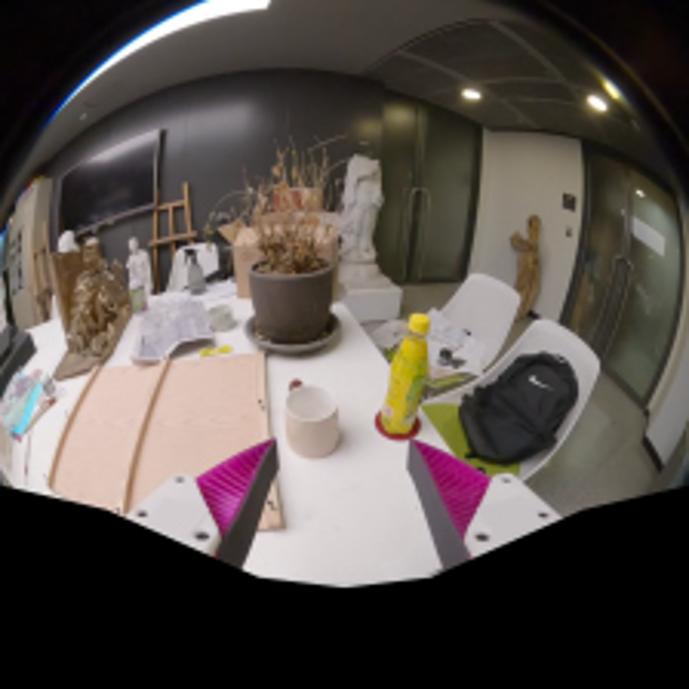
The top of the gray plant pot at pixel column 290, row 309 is 191 mm above the work surface.
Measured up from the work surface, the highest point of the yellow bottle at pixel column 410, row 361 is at 221 mm.
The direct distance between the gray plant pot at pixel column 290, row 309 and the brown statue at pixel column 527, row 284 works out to 3226 mm.
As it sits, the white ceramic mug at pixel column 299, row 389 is 91 mm tall.
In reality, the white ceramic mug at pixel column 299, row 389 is 75 mm wide.
